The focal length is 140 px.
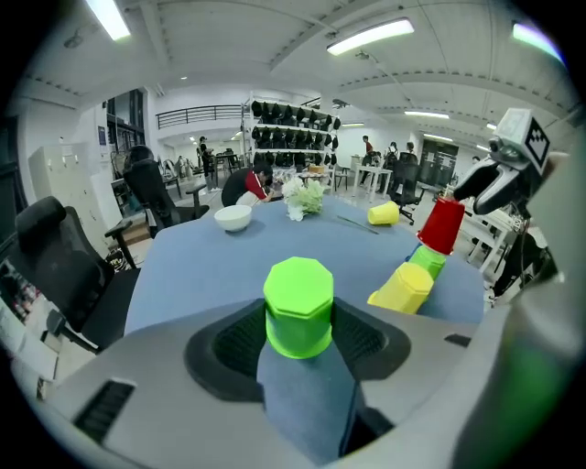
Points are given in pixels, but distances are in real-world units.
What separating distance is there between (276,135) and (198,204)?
1.837 metres

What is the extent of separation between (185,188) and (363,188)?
4.976 metres

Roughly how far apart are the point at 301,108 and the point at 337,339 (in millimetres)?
3024

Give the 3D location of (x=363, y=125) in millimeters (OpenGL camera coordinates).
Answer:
(2517, 4038, -4087)

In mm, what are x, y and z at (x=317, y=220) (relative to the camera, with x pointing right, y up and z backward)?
(64, 39, -423)

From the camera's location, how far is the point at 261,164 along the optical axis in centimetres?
164.9

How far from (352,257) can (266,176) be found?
1.707 metres

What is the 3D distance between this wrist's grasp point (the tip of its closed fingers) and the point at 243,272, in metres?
0.170

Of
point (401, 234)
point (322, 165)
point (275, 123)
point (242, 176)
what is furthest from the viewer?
point (322, 165)

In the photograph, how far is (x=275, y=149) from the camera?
7.237 feet

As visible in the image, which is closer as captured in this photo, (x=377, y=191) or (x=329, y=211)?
(x=329, y=211)

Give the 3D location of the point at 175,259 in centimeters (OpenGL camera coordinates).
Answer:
(-27.8, -6.1, -25.5)

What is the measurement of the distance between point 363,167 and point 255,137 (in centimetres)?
235.8

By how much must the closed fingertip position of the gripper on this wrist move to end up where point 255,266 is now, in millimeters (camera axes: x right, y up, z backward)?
(-86, -11, -147)

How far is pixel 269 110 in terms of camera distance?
1.814 meters

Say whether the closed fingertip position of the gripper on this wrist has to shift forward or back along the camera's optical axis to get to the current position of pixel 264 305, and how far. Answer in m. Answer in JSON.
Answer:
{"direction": "back", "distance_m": 0.027}

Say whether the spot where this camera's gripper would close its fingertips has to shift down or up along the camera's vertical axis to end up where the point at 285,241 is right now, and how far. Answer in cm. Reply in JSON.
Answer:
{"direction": "up", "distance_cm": 3.3}

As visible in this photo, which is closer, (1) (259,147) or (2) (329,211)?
(2) (329,211)

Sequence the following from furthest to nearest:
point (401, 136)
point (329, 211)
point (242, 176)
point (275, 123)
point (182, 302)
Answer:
1. point (401, 136)
2. point (275, 123)
3. point (242, 176)
4. point (329, 211)
5. point (182, 302)

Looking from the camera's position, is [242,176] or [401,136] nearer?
[242,176]

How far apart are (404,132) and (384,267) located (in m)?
5.604

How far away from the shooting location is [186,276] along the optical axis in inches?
8.69

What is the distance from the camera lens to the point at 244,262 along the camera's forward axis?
264mm

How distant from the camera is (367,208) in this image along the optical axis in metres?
2.617

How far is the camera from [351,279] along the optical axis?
0.229 m

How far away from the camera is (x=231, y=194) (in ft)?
5.298

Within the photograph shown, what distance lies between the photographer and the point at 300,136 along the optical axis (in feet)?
7.661
